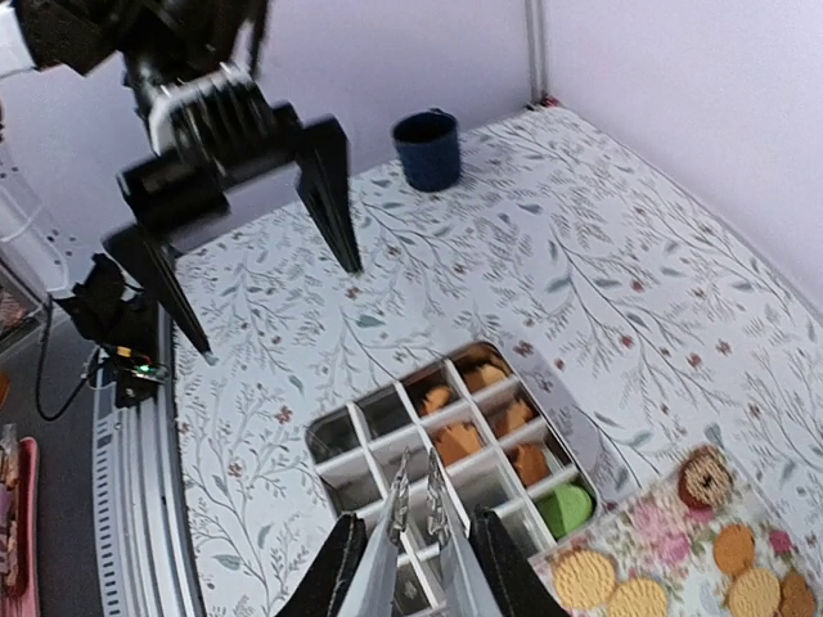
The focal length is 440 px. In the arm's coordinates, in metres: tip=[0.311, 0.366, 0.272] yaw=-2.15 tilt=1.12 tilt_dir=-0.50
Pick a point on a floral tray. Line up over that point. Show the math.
Floral tray: pixel (656, 539)
Spot straight below the gripper: (478, 577)
Offset right in the picture ≈ 0.146 m
Offset up in the picture ≈ 0.007 m
Picture right, in the arm's axes = (cos(yaw), sin(yaw)) = (cos(-2.15), sin(-2.15)) = (-0.547, -0.837)
Picture up, in the arm's axes = (-sin(yaw), cos(yaw)) = (0.837, -0.547)
Move = offset right · picture right + offset up · picture up = 0.146 · (-0.547, -0.837) + 0.007 · (0.837, -0.547) = (-0.074, -0.126) m
Target = tip + move = (0.311, 0.366) + (-0.074, -0.126) = (0.237, 0.240) m
Length of the move = √((-0.074)² + (-0.126)²) = 0.146 m
Lined up to begin with (within 0.02 m)? 0.146 ≥ 0.02, so no
